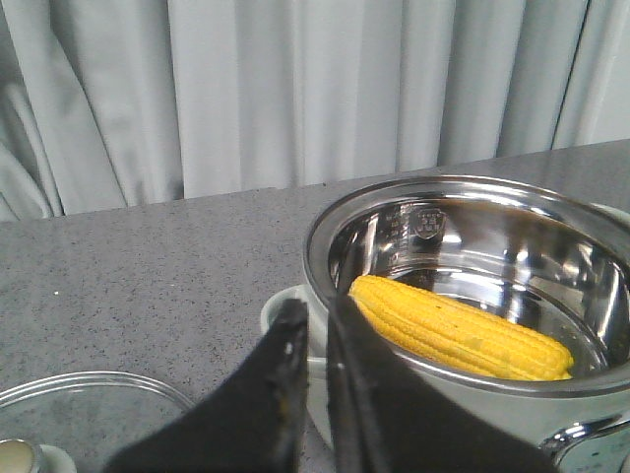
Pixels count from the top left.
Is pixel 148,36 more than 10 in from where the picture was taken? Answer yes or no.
yes
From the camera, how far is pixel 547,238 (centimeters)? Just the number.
39.4
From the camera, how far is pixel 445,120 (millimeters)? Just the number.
803
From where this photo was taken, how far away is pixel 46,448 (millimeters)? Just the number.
310
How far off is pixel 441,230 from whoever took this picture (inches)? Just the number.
16.8
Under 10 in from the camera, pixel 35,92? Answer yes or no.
no
